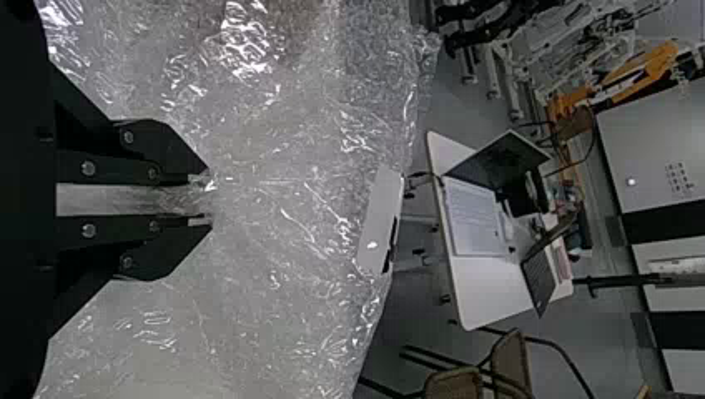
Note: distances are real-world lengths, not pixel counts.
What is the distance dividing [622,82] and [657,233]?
3.235 m

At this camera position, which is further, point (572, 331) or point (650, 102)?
point (650, 102)

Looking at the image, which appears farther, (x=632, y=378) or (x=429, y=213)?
(x=632, y=378)

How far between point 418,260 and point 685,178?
7.268m

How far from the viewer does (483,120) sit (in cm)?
345.2

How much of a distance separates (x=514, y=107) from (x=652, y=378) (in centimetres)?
510.0

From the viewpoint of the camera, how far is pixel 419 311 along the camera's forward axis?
199.7cm

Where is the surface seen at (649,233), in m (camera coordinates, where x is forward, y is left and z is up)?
(6.674, -5.444, -0.665)

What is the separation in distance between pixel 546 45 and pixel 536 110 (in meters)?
0.846

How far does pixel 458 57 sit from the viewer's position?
11.099 feet

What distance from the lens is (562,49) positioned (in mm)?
4397

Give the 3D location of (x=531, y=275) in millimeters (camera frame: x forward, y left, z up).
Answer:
(1405, -679, -302)

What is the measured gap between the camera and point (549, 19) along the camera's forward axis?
170.17 inches

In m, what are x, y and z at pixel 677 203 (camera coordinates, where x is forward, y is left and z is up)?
(6.233, -5.573, -0.099)

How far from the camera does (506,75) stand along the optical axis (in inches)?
167.57

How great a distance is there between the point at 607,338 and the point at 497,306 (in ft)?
16.490

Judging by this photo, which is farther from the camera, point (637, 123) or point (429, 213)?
point (637, 123)

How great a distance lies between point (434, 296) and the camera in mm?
2134

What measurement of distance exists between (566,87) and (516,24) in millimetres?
3144

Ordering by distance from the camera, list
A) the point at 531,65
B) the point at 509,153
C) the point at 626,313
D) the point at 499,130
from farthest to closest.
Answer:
1. the point at 626,313
2. the point at 531,65
3. the point at 499,130
4. the point at 509,153

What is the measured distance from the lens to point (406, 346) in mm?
1835

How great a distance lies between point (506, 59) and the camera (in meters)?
4.302

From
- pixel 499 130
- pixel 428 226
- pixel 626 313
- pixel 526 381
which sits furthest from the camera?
pixel 626 313
